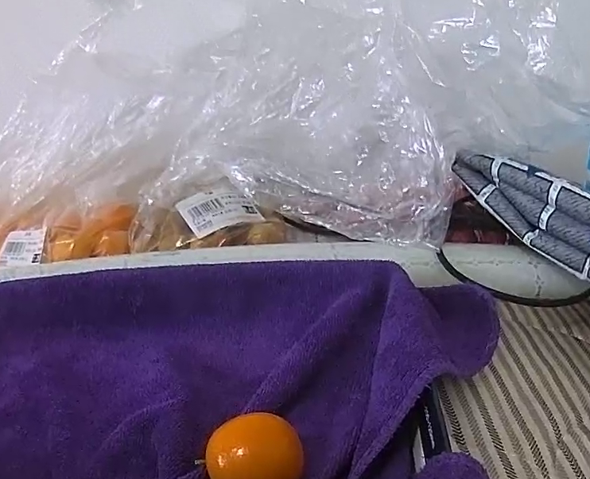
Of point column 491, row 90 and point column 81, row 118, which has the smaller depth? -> Point column 491, row 90
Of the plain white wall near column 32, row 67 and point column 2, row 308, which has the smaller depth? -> Point column 2, row 308
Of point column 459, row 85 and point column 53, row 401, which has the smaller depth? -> Point column 53, row 401
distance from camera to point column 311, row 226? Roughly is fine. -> Around 32 cm
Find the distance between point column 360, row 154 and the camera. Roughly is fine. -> Around 30 cm
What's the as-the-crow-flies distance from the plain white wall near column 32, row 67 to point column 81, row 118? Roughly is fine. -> Around 8 cm
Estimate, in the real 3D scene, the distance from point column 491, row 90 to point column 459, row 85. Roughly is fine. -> Around 2 cm
